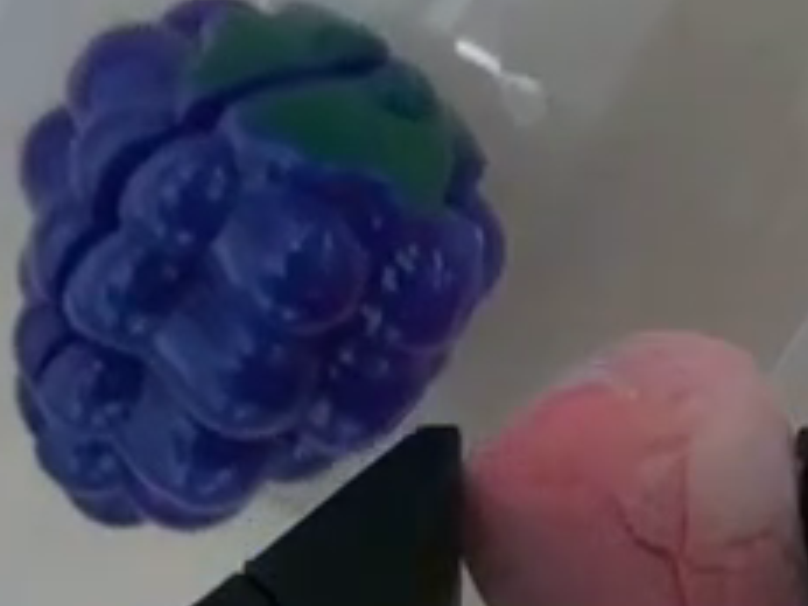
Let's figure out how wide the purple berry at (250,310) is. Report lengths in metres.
Around 0.048 m.
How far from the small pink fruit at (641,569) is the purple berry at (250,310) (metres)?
Around 0.044 m.
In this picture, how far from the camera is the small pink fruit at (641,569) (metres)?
Around 0.089 m.
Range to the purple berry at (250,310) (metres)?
Around 0.105 m.
